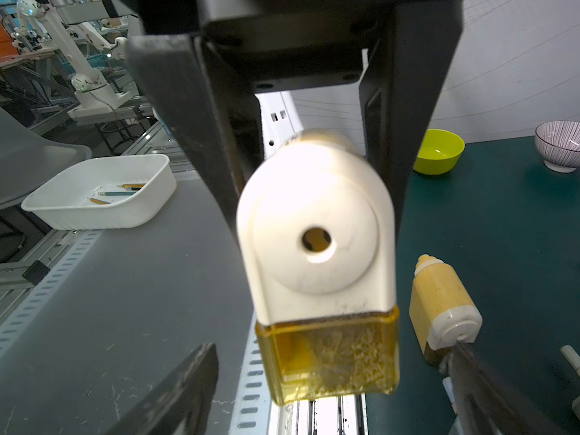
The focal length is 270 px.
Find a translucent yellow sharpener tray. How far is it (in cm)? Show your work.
Location: (328, 356)
Edges: (264, 364), (398, 349)
Apparent size = √((398 - 264)² + (364 - 349)²) = 135 px
True size ≈ 4.4 cm
Depth = focal length × true size / apparent size = 270 × 4.4 / 135 = 8.8 cm
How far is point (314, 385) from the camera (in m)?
0.090
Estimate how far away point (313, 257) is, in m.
0.072
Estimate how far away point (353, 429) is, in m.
0.259
